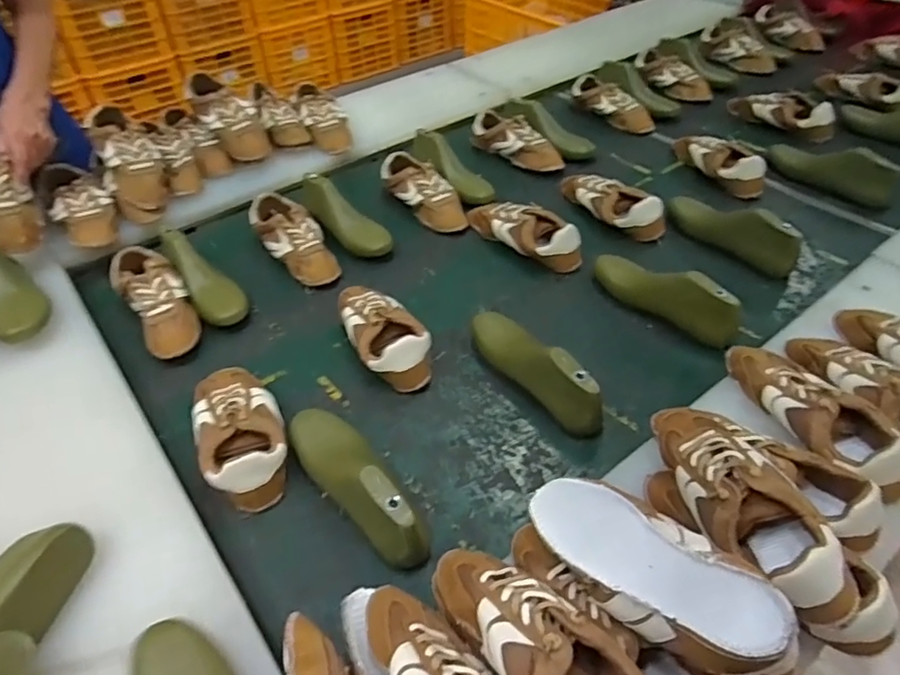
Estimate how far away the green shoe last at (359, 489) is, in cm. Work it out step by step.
Edges: (297, 412), (426, 560)
True size parallel to the image plane ≈ 22.1 cm
Size in the image = √((426 − 297)² + (560 − 412)²) = 196 px
Focal length ≈ 590 px
Depth = focal length × true size / size in the image = 590 × 22.1 / 196 = 66.5 cm
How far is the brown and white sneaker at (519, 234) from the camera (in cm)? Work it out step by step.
Edges: (468, 211), (580, 265)
True size parallel to the image plane ≈ 21.5 cm
Size in the image = √((580 − 468)² + (265 − 211)²) = 124 px
Depth = focal length × true size / size in the image = 590 × 21.5 / 124 = 102.3 cm
